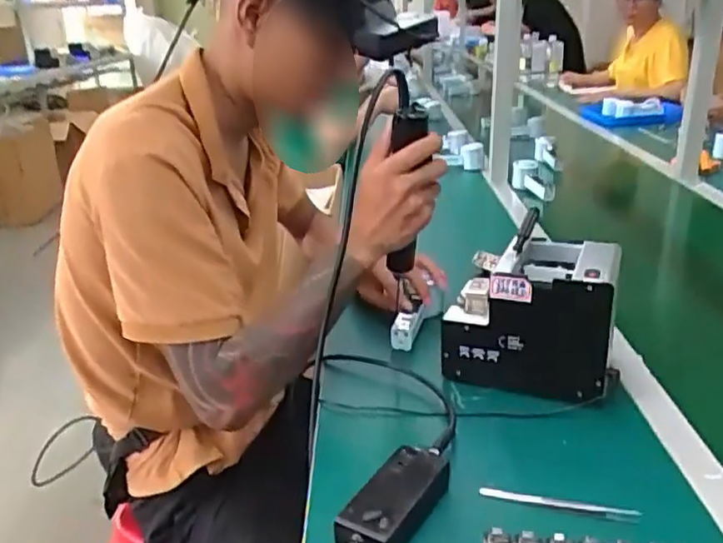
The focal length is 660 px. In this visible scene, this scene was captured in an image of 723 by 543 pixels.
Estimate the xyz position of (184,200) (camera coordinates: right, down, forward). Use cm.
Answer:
(-18.6, -7.5, 69.4)

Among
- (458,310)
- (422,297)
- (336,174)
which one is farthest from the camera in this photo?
(336,174)

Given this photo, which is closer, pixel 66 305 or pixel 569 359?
pixel 569 359

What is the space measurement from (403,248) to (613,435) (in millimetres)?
302

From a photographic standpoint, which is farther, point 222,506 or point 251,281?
point 251,281

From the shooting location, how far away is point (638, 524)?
0.56 m

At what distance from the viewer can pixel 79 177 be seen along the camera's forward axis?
0.75 metres

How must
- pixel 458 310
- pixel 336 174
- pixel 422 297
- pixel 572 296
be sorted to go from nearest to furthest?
pixel 572 296 < pixel 458 310 < pixel 422 297 < pixel 336 174

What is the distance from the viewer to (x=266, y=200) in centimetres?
102.1

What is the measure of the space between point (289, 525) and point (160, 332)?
0.29m

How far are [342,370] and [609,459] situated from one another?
333 millimetres

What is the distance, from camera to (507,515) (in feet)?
1.89

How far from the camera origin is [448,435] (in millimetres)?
677

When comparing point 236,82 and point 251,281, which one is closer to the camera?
point 236,82

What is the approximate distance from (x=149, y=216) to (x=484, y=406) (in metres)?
0.42

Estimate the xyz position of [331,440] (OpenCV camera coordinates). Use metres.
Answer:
(-0.034, 0.191, 0.742)

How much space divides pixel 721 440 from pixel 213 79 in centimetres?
84.9

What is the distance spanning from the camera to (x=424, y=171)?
2.308 feet

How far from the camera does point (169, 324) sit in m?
0.71

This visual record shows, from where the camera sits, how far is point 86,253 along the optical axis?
0.78 metres

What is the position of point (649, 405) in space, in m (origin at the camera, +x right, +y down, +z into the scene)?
(0.331, 0.154, 0.759)

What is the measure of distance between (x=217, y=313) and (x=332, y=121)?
1.35 m

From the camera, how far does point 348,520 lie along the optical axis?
539 millimetres
